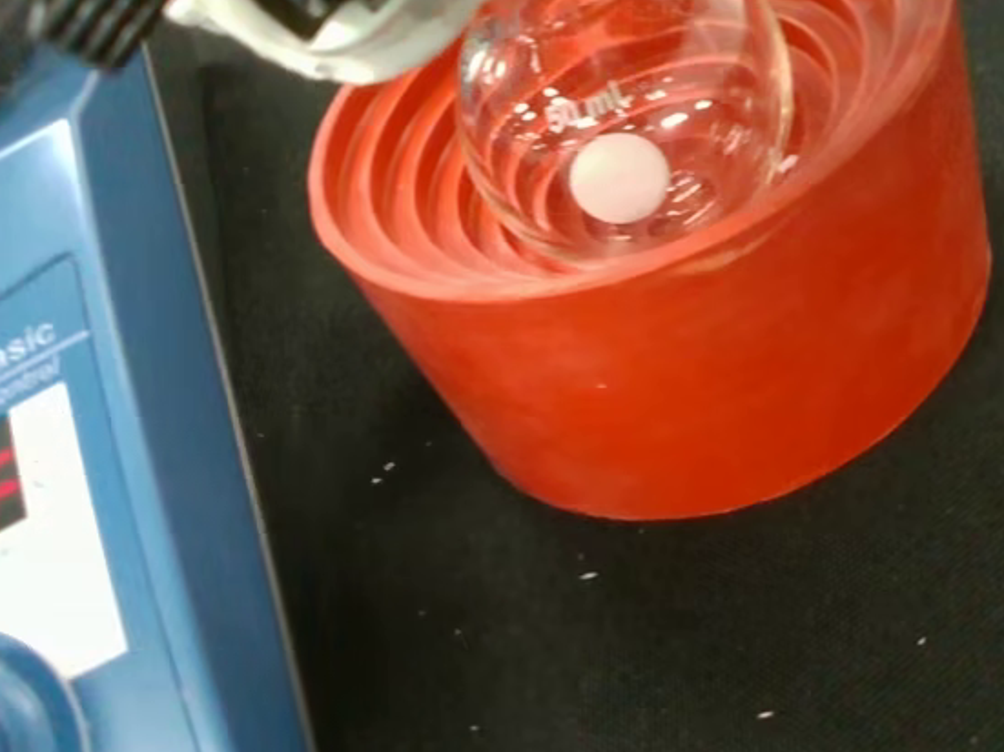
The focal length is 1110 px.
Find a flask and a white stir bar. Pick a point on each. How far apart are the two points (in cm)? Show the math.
Flask: pixel (624, 88), depth ≈ 14.7 cm
White stir bar: pixel (618, 177), depth ≈ 14.6 cm
Offset across the image ≈ 1.2 cm
Depth offset = 14.7 - 14.6 = 0.1 cm
Straight-line distance = √(offset across the image² + depth offset²) = √(1.2² + 0.1²) = 1.2 cm
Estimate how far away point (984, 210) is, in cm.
18.0
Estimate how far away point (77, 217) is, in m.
0.160
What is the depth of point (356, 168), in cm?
16.9
